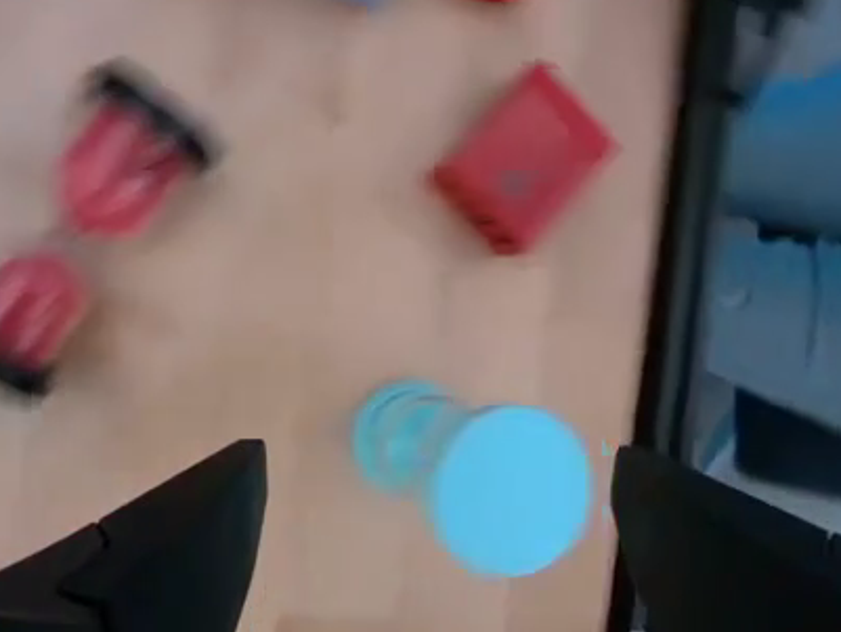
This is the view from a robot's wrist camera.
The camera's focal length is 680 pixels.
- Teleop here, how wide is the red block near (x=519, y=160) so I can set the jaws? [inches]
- 2.3 inches
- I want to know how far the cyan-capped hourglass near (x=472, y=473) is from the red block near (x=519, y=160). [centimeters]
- 12.8 centimeters
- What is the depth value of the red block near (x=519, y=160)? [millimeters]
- 244 millimeters
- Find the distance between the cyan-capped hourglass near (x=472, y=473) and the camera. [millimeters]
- 168 millimeters
